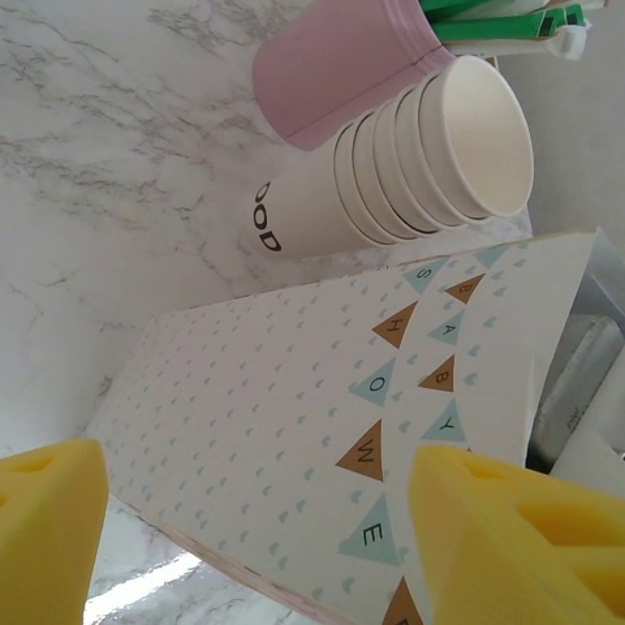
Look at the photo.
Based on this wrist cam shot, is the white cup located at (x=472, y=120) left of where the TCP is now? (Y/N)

N

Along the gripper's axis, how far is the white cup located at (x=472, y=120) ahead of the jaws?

210 mm from the fingertips.

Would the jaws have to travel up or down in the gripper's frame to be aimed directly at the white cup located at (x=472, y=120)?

It's up in the gripper's frame.

